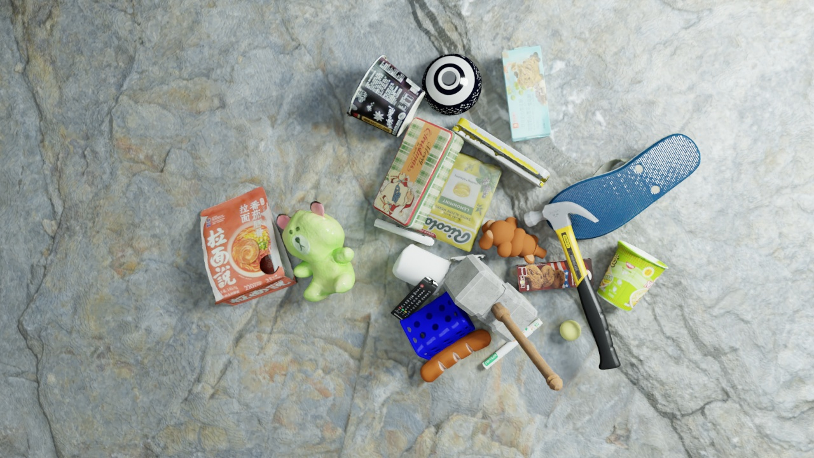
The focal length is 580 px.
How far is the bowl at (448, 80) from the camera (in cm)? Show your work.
Endpoints: (451, 53), (451, 115)
True size ≈ 12.1 cm
Size in pixels = 115 - 53 = 62 px
Depth = focal length * true size / size in pixels = 580 * 12.1 / 62 = 113.2 cm
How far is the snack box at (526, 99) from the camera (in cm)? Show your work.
Endpoints: (520, 47), (532, 138)
True size ≈ 17.8 cm
Size in pixels = sqrt((532 - 520)^2 + (138 - 47)^2) = 92 px
Depth = focal length * true size / size in pixels = 580 * 17.8 / 92 = 112.2 cm
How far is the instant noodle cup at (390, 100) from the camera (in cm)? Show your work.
Endpoints: (384, 56), (353, 117)
True size ≈ 13.5 cm
Size in pixels = sqrt((384 - 353)^2 + (117 - 56)^2) = 68 px
Depth = focal length * true size / size in pixels = 580 * 13.5 / 68 = 115.1 cm
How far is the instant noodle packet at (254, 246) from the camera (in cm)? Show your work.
Endpoints: (224, 201), (258, 297)
True size ≈ 21.8 cm
Size in pixels = sqrt((258 - 224)^2 + (297 - 201)^2) = 102 px
Depth = focal length * true size / size in pixels = 580 * 21.8 / 102 = 124.0 cm
